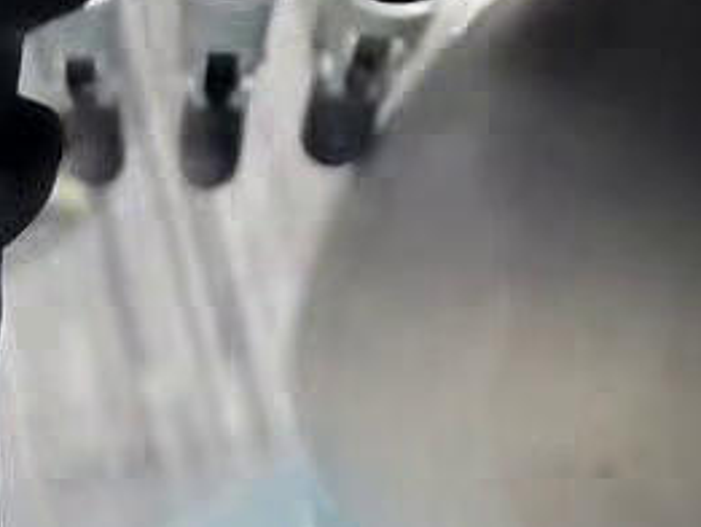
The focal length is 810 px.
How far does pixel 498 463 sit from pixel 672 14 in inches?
2.76

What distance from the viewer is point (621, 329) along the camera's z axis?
0.386 ft

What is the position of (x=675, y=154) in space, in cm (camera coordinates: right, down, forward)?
(4.3, -1.4, 11.9)

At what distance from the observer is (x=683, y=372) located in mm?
110

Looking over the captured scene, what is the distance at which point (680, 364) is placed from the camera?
11.1 cm

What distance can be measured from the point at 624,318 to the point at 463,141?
0.160ft

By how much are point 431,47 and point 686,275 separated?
0.282ft

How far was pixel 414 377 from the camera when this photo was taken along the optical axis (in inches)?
6.10

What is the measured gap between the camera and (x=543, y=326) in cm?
12.9

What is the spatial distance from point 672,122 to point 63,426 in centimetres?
66.4

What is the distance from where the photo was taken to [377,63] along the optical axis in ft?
0.50

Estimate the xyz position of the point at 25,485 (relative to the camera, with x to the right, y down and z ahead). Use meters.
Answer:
(-0.293, 0.202, 0.691)

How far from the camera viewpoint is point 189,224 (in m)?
0.68

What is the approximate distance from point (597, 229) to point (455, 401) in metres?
0.04

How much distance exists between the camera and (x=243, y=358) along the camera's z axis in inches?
26.34

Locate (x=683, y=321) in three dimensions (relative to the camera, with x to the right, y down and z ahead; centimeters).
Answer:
(4.1, 0.8, 11.2)

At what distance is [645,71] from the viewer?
126 mm

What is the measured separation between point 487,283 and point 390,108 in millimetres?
58
